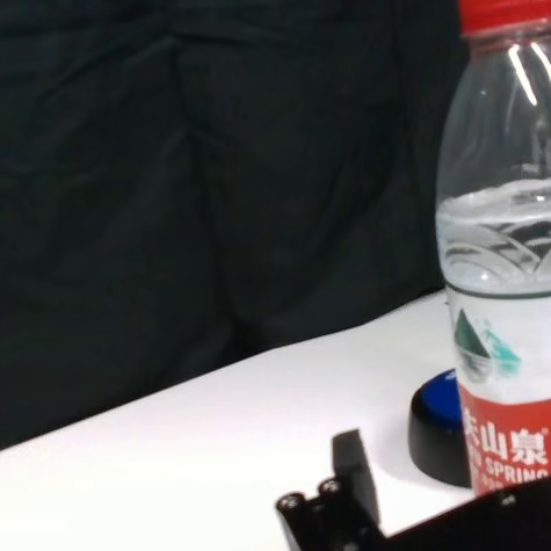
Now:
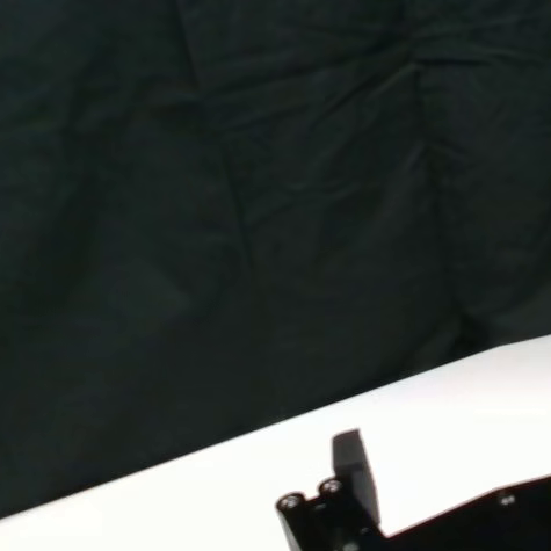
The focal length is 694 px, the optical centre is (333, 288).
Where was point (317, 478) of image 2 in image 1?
[38, 516]
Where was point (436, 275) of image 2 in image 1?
[204, 274]
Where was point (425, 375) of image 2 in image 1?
[189, 384]
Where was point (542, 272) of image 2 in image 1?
[315, 272]
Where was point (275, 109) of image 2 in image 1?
out of view
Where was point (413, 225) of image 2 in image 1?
[175, 219]
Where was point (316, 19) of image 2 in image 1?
out of view
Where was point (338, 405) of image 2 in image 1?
[84, 423]
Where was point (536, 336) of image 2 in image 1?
[310, 339]
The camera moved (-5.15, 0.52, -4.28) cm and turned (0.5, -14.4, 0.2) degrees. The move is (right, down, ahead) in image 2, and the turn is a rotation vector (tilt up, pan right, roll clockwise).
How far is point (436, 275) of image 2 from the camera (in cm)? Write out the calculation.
Same point in image 1: (204, 274)
Lens distortion: small
Without the rotation = (204, 274) rotated by (-0.5, 14.4, -0.2) degrees = (380, 280)
Disparity in x = 380 - 436 = -56 px
Pixels from centre = 380 - 333 = 47 px
Depth = (focal length * move right - pixels from centre * move ahead) / disparity = (694 * (-5.15) - 47 * (-4.28)) / (-56) = (-3574.1 - (-201.16)) / (-56) = -3372.94 / (-56) = 60.2 cm
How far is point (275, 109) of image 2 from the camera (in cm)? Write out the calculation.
Same point in image 1: out of view, so can't triangulate
Depth ≈ 49.7 cm
